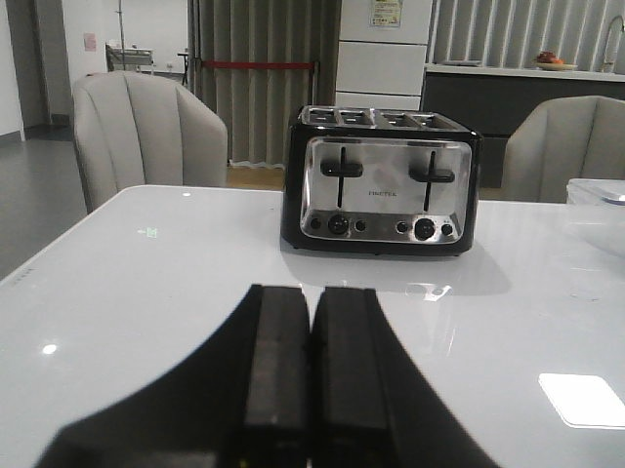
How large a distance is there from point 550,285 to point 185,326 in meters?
0.438

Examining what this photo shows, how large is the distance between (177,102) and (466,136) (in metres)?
1.226

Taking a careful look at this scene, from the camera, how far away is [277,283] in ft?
1.861

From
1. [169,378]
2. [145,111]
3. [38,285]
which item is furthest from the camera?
[145,111]

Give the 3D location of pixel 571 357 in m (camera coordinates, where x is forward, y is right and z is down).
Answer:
(0.452, 0.242, 0.136)

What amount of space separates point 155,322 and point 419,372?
43.8 cm

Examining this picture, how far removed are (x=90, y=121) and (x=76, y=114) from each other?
1.56 inches

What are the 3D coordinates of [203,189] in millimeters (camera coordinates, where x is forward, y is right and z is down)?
(917, -210, -43)

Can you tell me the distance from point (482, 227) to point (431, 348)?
1.267ft

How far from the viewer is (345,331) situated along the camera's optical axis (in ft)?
0.308

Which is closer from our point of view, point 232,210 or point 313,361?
point 313,361

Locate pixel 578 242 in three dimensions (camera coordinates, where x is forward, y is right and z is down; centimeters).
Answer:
(74.4, 40.9, 4.6)

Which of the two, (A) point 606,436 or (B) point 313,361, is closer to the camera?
(B) point 313,361

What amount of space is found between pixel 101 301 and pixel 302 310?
0.467m

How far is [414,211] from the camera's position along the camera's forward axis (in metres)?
0.632

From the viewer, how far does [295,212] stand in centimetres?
63.4

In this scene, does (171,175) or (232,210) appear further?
(171,175)

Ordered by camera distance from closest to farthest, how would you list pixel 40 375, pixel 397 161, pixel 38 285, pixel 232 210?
pixel 40 375, pixel 38 285, pixel 397 161, pixel 232 210

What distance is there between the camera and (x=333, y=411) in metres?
0.072

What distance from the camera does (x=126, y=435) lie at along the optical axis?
0.061m

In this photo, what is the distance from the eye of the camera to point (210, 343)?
0.090 meters

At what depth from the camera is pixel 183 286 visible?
0.550 m

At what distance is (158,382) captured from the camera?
75mm
